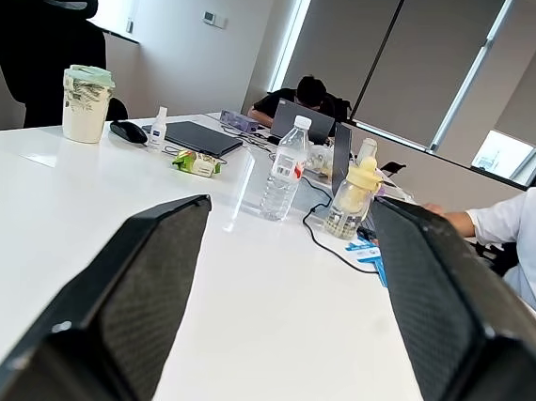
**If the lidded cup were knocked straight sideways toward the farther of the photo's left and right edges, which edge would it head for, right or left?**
Right

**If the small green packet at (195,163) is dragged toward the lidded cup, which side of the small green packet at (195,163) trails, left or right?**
Right

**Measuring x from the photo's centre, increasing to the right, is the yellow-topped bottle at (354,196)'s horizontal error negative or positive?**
Positive

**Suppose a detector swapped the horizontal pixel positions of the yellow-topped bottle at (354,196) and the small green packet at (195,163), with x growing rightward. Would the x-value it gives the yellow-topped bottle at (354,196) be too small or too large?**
Too small

